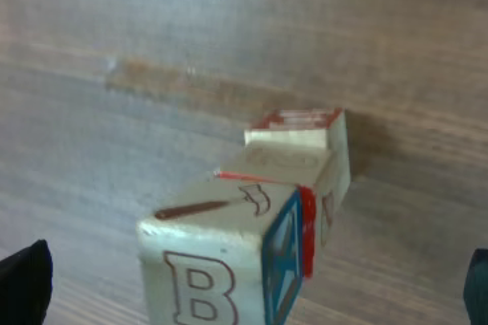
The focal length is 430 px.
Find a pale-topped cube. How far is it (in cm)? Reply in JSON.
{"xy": [219, 239], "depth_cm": 9.0}
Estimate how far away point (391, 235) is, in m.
0.171
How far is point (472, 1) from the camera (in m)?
0.142
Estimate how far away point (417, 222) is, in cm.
16.6
